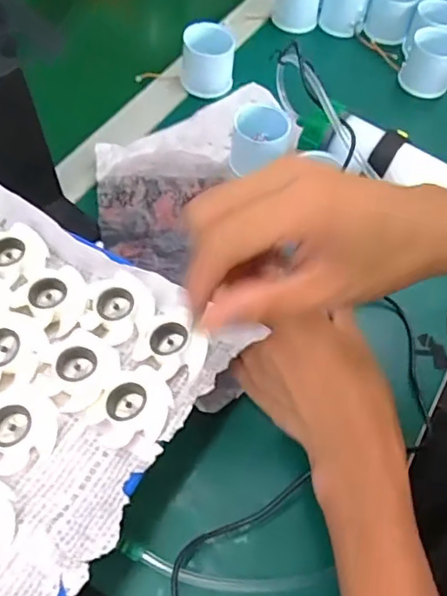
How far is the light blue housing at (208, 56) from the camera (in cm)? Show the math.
Edges: (207, 21), (207, 100)
Real size ≈ 8.3 cm
Apparent size = 100 - 21 = 79 px
Focal length ≈ 550 px
Distance = focal length · real size / apparent size = 550 · 8.3 / 79 = 57.8 cm
